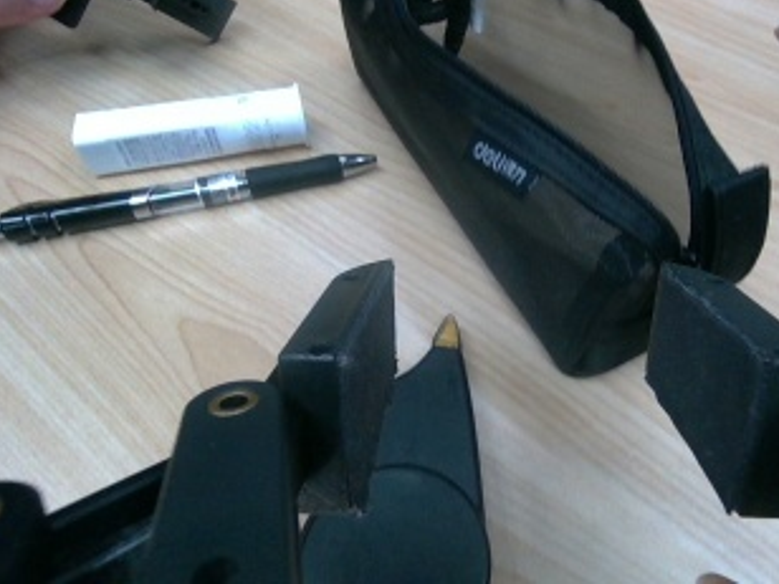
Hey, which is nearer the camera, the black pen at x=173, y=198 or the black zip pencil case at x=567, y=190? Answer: the black zip pencil case
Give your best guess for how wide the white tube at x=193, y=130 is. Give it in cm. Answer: 2.7 cm
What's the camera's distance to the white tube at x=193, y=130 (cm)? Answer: 22.3 cm
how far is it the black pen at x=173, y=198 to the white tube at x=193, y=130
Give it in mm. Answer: 31 mm
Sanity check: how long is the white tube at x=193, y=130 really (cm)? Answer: 8.9 cm
